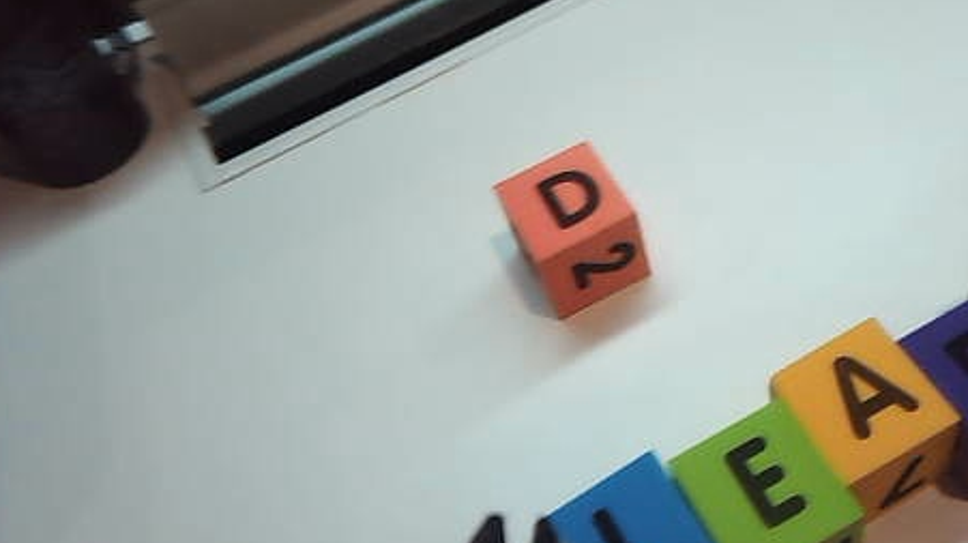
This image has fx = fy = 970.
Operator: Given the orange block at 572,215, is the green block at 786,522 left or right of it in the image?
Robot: Right
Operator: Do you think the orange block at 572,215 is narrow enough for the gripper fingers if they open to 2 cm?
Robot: No
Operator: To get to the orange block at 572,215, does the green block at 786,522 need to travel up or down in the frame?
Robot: Up
